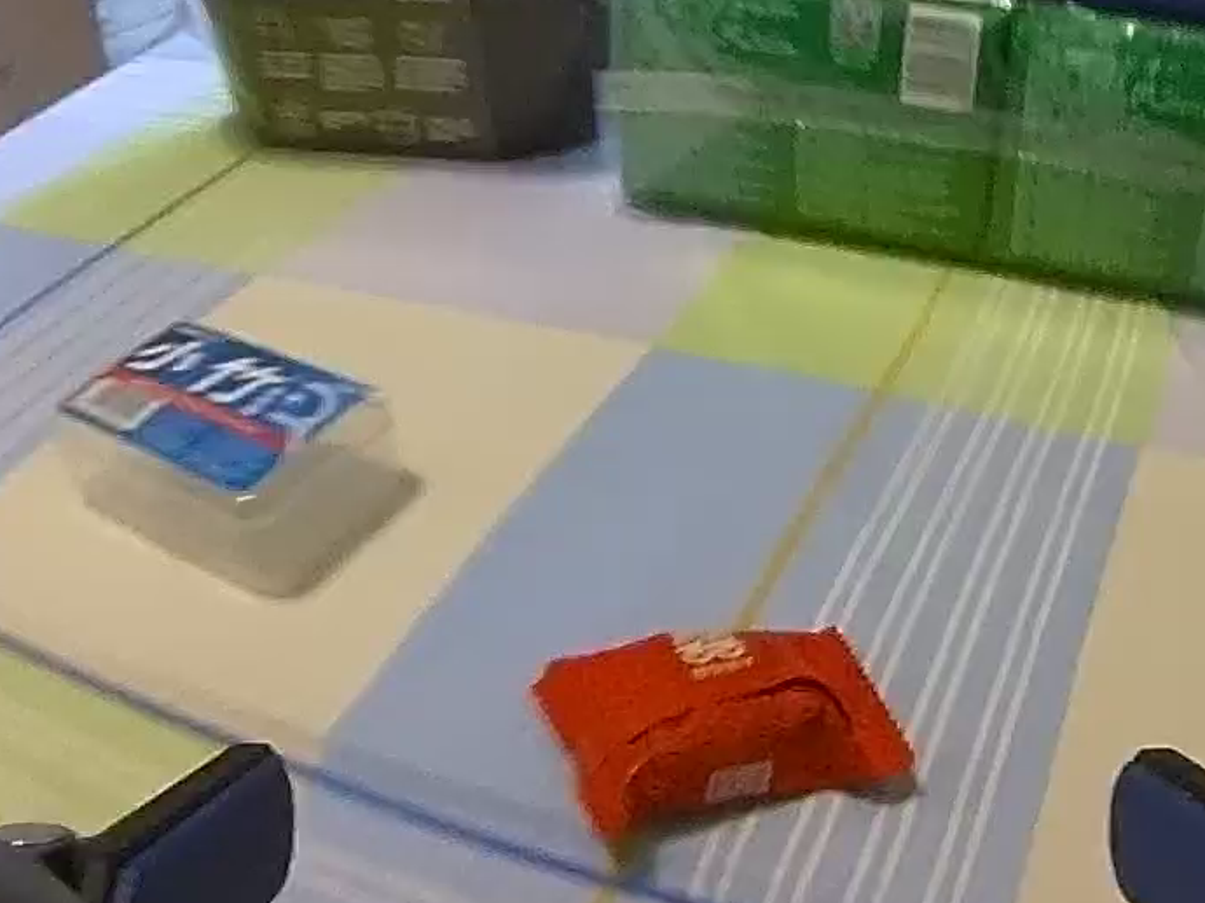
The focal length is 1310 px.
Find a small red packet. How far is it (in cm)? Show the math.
Location: (669, 723)
Endpoints: (570, 753), (873, 686)
Apparent span = √((873 - 570)² + (753 - 686)²) = 310 px
True span ≈ 6.2 cm
Depth = focal length · true span / apparent span = 1310 · 6.2 / 310 = 26.2 cm
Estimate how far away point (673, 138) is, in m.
0.424
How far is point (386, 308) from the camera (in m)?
0.403
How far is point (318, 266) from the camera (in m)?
0.425
